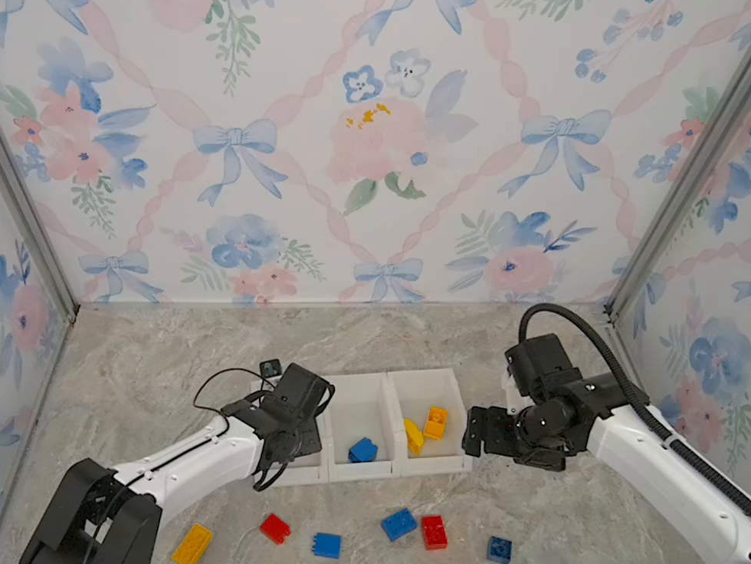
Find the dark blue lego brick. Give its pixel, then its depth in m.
(500, 550), 0.887 m
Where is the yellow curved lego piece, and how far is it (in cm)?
(414, 433), 100.2 cm
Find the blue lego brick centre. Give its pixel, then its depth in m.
(324, 545), 0.906 m
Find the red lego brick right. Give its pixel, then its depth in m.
(435, 539), 0.891 m
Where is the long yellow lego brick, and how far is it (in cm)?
(199, 537), 89.0 cm
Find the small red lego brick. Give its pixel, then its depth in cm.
(276, 528), 91.6 cm
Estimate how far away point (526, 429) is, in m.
0.718
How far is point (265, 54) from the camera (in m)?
0.876
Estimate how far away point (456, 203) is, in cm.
107.5
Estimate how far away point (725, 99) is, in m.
0.910
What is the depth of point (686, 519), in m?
0.496
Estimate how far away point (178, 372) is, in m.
1.121
